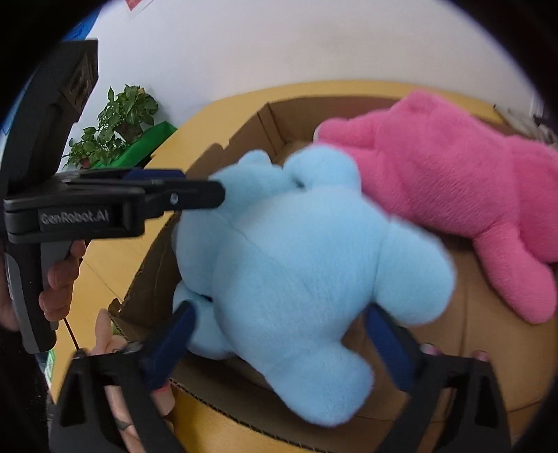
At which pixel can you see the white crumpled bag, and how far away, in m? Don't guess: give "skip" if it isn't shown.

skip

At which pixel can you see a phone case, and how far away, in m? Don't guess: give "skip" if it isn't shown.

skip

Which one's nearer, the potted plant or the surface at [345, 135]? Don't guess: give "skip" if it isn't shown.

the surface at [345, 135]

